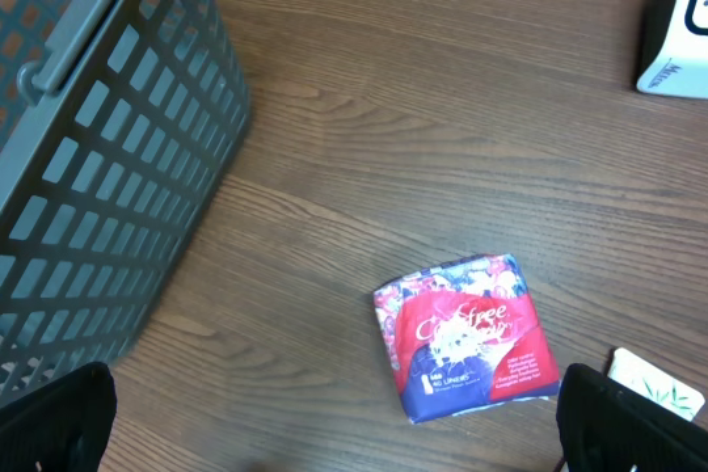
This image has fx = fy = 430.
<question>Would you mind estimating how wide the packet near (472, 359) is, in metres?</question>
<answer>Approximately 0.128m.</answer>
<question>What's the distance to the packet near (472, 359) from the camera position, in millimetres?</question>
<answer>349mm, roughly.</answer>
